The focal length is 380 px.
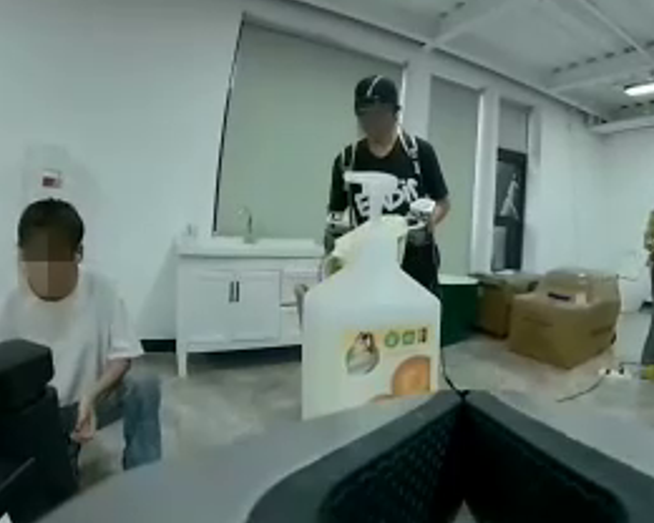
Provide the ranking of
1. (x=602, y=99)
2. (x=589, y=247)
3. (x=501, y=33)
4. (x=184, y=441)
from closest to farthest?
1. (x=184, y=441)
2. (x=501, y=33)
3. (x=602, y=99)
4. (x=589, y=247)

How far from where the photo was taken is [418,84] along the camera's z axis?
3220mm

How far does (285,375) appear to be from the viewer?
8.158 feet

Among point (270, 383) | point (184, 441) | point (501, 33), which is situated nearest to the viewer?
point (184, 441)

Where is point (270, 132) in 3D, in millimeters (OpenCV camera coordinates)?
(-471, -987, 2959)

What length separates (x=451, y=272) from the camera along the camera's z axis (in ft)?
12.180

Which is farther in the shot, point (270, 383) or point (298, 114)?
point (298, 114)

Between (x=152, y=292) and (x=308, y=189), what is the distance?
4.519 feet

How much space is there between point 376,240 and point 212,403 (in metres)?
2.086

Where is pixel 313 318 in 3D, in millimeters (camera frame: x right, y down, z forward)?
(-10, 39, 275)

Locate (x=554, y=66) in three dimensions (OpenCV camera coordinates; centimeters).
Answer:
(234.8, -212.5, 323.0)

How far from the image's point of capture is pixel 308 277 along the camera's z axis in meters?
2.597

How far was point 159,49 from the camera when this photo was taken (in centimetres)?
251.7

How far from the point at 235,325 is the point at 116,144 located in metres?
1.428

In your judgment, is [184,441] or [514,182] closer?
[184,441]

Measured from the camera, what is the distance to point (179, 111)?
265.2cm

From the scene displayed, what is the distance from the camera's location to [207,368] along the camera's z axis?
2.581 m

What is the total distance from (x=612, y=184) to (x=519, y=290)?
101.01 inches

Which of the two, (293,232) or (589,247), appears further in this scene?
(589,247)

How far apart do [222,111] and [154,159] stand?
58.2 cm

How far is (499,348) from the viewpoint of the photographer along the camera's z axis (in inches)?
109.13

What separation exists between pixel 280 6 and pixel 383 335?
126.66 inches

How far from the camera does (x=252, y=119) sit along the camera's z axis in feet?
9.515
